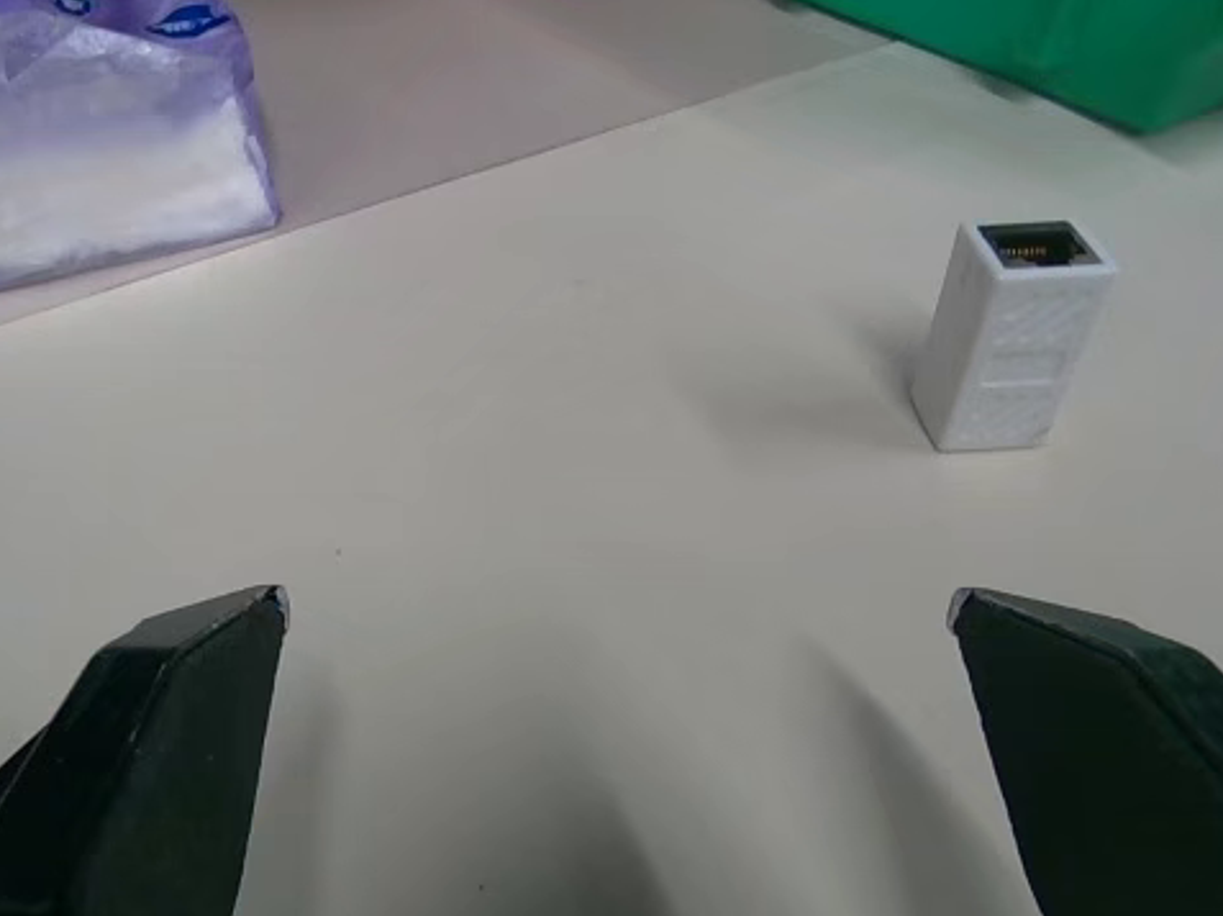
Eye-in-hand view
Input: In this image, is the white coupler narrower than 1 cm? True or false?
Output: false
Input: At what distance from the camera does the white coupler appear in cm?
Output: approximately 16.0 cm
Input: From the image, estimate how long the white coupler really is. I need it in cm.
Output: approximately 3.7 cm
